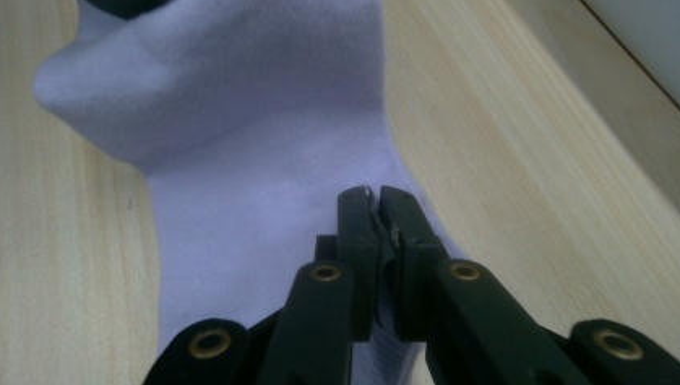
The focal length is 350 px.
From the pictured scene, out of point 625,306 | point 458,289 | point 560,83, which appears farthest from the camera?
point 560,83

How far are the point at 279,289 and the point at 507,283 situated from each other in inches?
2.79

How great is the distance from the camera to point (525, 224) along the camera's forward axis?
0.118m

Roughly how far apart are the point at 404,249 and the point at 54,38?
0.546 feet

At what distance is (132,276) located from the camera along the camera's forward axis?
0.359 feet

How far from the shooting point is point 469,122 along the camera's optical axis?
132 millimetres

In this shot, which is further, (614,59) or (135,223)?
(614,59)

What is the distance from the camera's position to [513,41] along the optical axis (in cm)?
14.7

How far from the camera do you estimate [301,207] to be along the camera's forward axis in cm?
10.3

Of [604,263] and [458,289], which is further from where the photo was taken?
[604,263]

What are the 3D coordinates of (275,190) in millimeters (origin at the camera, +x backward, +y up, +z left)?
(-105, 0, 19)

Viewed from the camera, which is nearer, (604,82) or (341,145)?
(341,145)

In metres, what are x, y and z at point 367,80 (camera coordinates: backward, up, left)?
(-0.105, 0.033, -0.008)

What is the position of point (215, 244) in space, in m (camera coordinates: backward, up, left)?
(-0.099, -0.015, 0.035)

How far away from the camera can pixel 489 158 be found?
12.7cm

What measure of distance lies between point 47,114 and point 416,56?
0.143m

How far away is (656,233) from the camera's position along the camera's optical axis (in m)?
0.118

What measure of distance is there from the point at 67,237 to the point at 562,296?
0.522 ft

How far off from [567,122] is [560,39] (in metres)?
0.042

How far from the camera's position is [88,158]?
12.4cm

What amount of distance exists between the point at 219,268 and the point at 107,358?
0.142 feet

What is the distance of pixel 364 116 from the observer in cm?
11.4

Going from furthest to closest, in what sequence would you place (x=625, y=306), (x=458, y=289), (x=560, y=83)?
(x=560, y=83), (x=625, y=306), (x=458, y=289)
